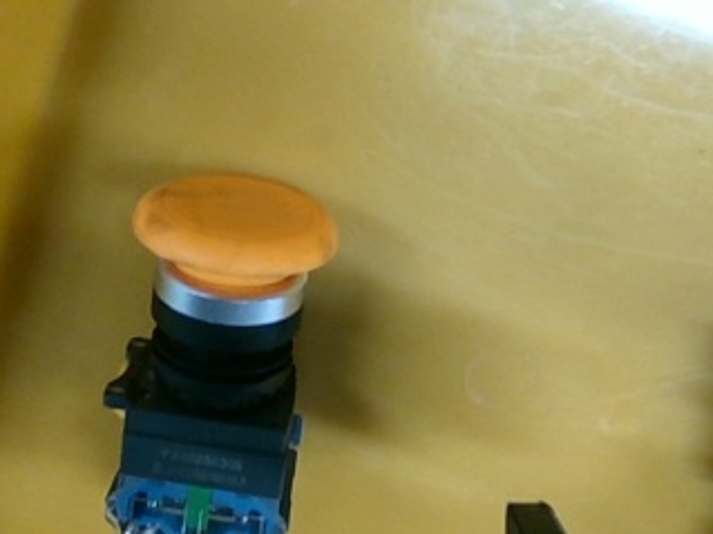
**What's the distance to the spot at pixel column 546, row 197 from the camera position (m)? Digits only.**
0.18

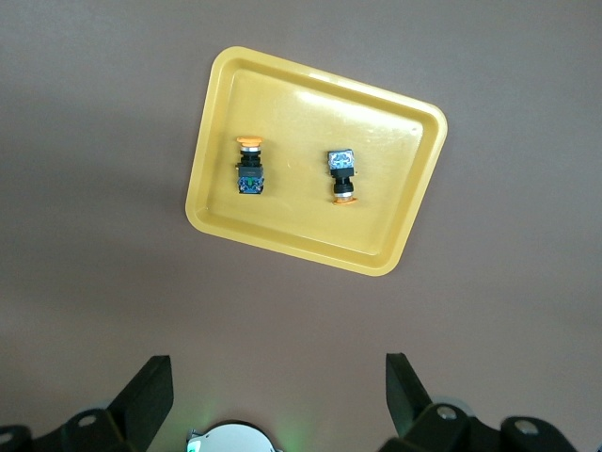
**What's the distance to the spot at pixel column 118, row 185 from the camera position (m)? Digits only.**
0.56

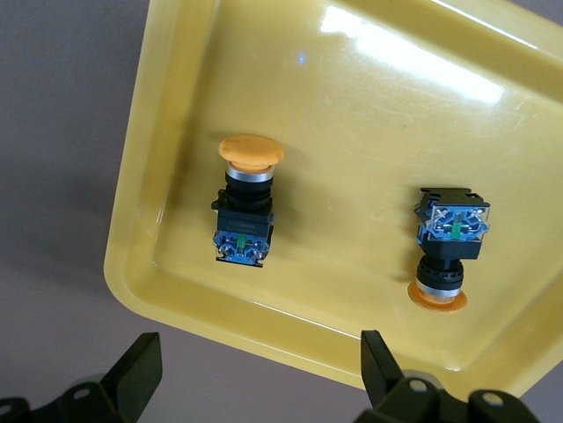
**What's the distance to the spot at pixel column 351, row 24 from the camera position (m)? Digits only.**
0.18

